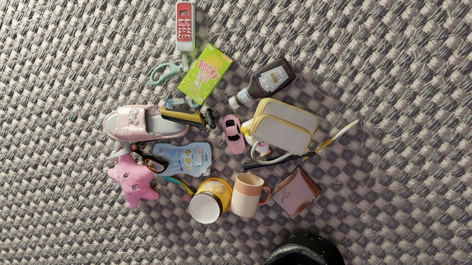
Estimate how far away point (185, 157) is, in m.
1.03
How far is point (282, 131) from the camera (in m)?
0.88
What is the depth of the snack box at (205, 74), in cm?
96.0
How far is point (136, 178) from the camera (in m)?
1.04
